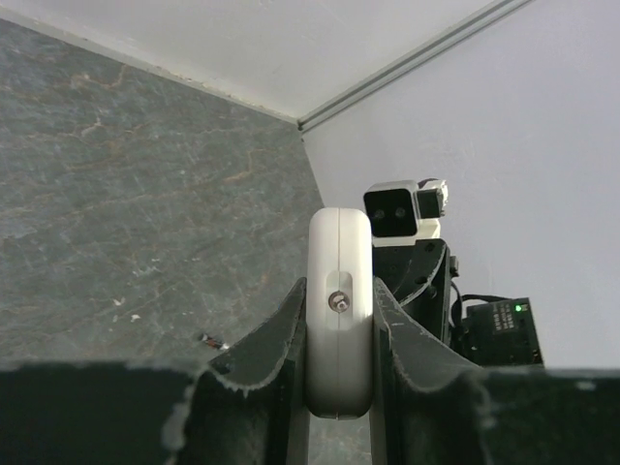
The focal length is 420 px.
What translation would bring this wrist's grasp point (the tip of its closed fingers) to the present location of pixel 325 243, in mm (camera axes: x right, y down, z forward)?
(-7, -17, -40)

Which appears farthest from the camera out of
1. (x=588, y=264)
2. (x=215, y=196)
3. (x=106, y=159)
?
(x=588, y=264)

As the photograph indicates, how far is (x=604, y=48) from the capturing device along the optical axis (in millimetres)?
683

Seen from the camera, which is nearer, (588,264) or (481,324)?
(481,324)

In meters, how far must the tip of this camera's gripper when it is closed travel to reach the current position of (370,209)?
0.20

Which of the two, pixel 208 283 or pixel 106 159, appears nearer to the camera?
pixel 106 159

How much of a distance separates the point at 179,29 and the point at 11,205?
0.35 metres

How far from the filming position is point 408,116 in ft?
2.89

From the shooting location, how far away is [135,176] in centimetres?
54.5

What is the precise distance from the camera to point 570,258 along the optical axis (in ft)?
2.35

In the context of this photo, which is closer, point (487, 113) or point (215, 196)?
point (215, 196)

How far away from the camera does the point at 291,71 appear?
0.80 metres

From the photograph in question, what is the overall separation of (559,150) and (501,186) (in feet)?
0.39

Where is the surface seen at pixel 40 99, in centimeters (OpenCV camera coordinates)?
(-29.5, -14.6, 48.2)

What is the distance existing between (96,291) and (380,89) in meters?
0.71

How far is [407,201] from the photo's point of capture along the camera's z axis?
325mm

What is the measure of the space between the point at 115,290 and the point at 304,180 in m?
0.50

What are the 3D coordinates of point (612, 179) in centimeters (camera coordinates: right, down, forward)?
(52.8, -9.3, 67.9)

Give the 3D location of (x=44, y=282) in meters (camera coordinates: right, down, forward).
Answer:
(-0.251, 0.047, 0.416)

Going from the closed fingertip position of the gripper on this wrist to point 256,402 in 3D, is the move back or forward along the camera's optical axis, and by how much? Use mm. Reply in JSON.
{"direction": "back", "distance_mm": 102}

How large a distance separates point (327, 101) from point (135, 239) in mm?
600

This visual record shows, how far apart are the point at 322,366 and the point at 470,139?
80.8 cm

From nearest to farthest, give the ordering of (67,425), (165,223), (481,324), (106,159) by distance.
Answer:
(67,425) → (481,324) → (106,159) → (165,223)

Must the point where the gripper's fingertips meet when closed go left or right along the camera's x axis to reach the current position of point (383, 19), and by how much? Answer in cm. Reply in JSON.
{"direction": "right", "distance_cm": 11.9}

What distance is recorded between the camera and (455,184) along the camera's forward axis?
2.721 ft

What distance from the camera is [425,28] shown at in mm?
791

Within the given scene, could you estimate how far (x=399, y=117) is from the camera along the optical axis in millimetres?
893
